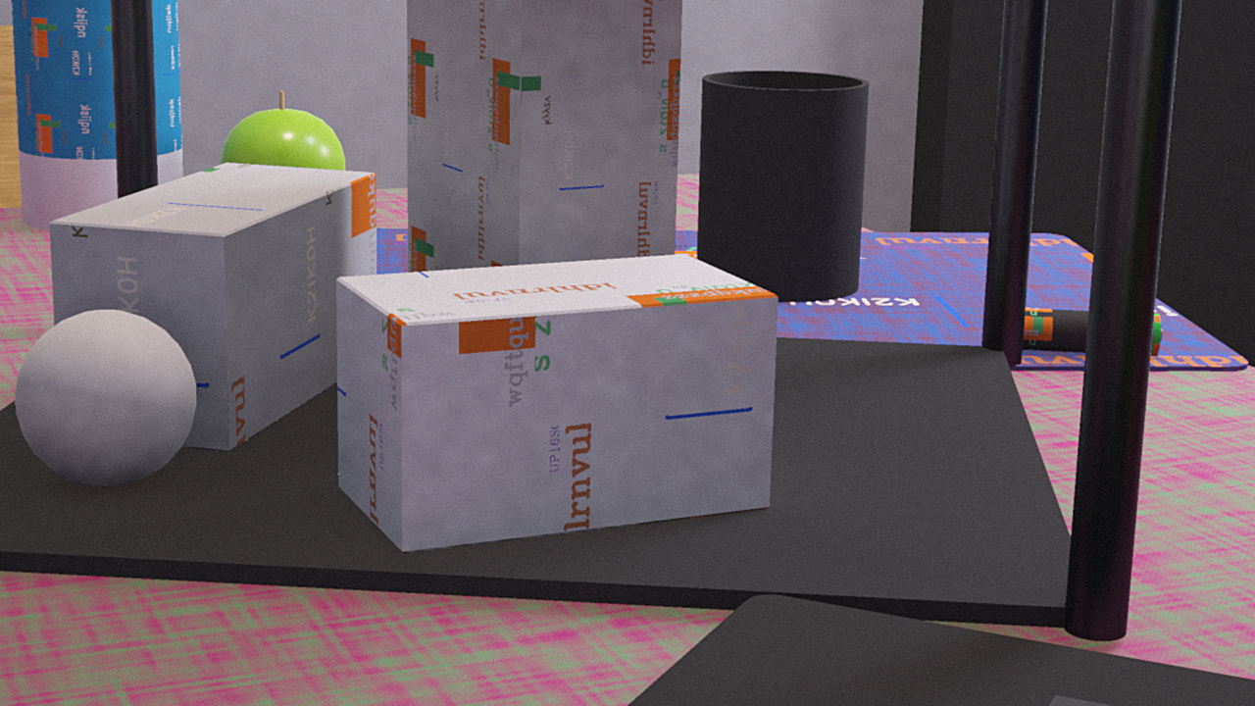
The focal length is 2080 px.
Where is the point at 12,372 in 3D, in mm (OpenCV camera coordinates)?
(-249, 8, 841)

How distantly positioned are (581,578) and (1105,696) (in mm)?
158

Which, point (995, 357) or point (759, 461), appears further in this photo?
point (995, 357)

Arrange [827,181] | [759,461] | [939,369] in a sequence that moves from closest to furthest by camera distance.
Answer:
[759,461] < [939,369] < [827,181]

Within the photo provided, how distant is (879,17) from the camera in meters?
3.636

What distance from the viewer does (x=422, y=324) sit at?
603 millimetres

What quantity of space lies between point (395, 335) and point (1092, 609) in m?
0.213

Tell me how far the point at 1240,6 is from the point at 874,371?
100.31 inches

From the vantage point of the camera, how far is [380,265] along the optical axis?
3.441ft

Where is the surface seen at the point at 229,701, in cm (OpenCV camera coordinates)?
(-10.2, 8.9, 53.3)

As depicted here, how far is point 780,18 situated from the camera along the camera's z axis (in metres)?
3.699

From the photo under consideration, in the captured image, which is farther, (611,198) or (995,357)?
(995,357)

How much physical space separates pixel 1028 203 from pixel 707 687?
40.2 centimetres

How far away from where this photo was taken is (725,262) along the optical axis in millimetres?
993

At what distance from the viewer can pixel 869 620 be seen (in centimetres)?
56.5

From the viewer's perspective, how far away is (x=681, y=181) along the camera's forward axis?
52.40 inches

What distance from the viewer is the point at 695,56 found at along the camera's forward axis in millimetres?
3771
